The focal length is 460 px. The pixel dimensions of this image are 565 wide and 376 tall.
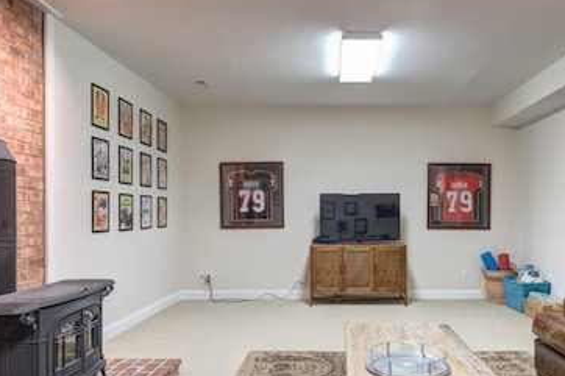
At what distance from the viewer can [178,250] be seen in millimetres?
6174

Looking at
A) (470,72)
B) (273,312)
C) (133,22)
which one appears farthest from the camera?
(273,312)

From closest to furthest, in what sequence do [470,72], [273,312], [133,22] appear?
[133,22], [470,72], [273,312]

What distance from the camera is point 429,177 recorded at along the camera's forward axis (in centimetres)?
598

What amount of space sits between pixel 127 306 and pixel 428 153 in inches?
160

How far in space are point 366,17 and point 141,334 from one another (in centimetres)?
344

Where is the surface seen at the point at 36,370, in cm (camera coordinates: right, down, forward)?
(-116, 88, 232)

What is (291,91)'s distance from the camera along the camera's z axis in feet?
17.6

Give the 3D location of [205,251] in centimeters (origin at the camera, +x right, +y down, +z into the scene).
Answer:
(-100, 87, 629)

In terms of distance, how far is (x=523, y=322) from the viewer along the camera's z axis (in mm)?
4503

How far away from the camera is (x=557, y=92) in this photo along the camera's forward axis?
4.15 metres

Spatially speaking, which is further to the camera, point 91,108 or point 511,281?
point 511,281

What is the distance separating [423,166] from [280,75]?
2.42 meters

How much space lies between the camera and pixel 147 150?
5.27 metres

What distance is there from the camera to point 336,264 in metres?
5.56

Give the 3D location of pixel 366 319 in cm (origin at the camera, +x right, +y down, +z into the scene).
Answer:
(93, 144, 488)

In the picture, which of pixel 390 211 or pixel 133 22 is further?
pixel 390 211

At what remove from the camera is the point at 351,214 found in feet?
19.2

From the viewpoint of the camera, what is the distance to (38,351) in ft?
7.61

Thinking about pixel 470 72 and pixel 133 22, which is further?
pixel 470 72

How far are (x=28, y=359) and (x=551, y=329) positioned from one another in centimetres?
296

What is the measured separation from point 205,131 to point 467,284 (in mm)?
4058

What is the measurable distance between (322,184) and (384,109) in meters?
1.31
